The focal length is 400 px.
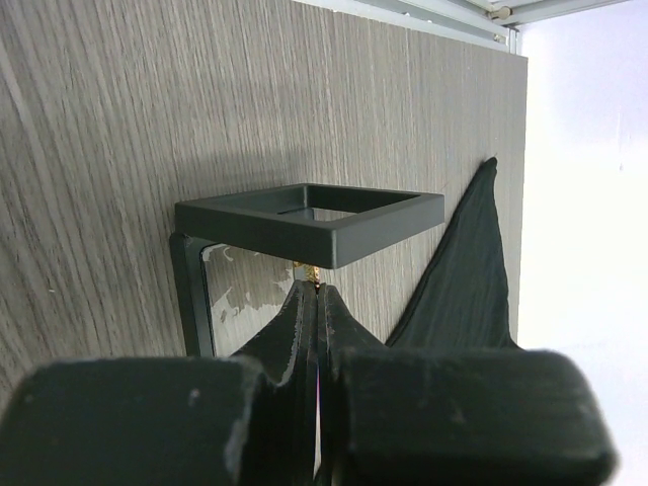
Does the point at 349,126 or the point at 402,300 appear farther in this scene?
the point at 402,300

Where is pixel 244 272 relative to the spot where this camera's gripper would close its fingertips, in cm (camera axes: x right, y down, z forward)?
(-3.0, -0.7, 1.4)

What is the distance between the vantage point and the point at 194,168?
14.3 cm

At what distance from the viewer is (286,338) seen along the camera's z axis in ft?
0.305

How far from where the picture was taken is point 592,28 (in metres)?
0.477

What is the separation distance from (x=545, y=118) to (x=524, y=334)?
33.1 cm

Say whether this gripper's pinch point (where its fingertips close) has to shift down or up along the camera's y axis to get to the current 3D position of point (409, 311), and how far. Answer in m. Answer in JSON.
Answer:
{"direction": "down", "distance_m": 0.030}

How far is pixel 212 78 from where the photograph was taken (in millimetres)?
145

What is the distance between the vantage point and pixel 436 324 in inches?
12.98

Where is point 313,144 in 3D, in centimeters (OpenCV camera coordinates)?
(-0.6, -4.9, 19.4)

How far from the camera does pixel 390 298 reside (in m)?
0.272

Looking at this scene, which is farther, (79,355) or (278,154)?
(278,154)

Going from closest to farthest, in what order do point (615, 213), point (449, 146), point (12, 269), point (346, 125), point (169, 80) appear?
point (12, 269)
point (169, 80)
point (346, 125)
point (449, 146)
point (615, 213)

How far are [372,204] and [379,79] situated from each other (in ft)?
0.393

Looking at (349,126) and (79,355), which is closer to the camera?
(79,355)

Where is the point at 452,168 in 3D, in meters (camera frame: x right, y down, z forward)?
(0.108, -0.065, 0.338)

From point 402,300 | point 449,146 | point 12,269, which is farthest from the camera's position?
point 449,146

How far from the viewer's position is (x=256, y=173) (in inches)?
6.56

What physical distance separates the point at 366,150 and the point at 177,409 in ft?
0.701

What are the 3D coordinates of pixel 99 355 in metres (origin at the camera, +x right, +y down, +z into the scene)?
(-0.071, 0.035, 0.123)

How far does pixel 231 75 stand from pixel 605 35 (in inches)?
20.65

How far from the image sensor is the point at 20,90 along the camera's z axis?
0.101m

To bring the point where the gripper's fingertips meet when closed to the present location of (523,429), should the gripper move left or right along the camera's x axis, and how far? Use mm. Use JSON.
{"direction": "right", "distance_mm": 19}

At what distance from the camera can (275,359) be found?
79 millimetres

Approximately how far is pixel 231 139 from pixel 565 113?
0.523 meters

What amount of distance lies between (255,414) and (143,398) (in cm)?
1.1

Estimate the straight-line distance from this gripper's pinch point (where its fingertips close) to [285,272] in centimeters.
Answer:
3.6
